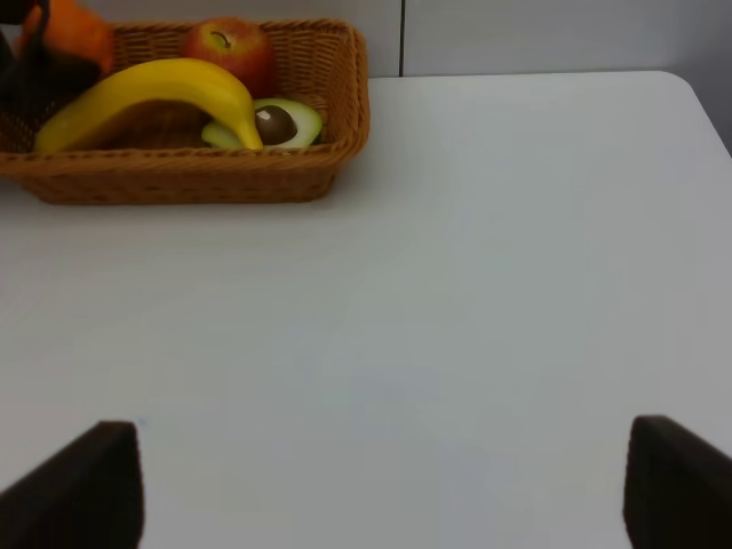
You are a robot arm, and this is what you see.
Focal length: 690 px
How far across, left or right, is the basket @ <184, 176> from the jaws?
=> left by 126 mm
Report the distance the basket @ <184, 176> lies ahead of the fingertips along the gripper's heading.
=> 365 mm
